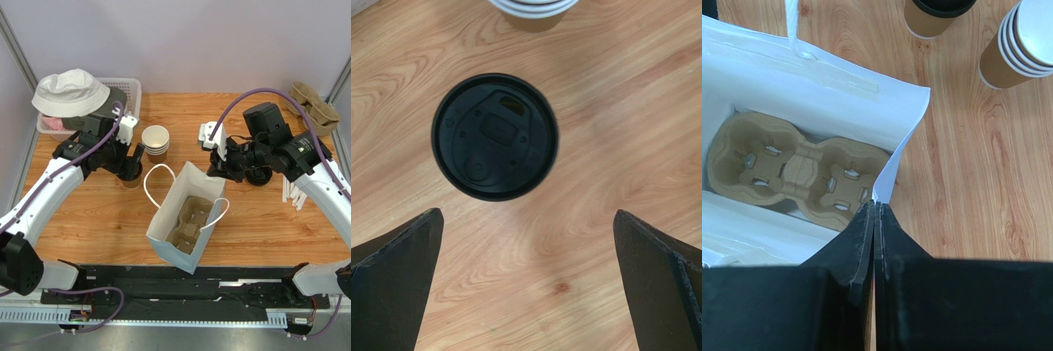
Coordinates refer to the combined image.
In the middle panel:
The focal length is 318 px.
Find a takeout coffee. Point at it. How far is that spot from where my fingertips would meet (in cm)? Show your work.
Where the fingertips would meet: pixel (527, 219), depth ≈ 14.9 cm
Takeout coffee: pixel (495, 136), depth ≈ 21.1 cm
Forward = object depth - fingertip depth = 21.1 - 14.9 = 6.2 cm
Right of the fingertips ≈ -2.2 cm
Down from the fingertips ≈ -4.7 cm
Total distance = √(forward² + right² + down²) = √(6.2² + (-2.2)² + (-4.7)²) = 8.1 cm
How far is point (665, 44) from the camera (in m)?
0.30
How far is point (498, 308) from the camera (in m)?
0.34
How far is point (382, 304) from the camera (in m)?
0.09
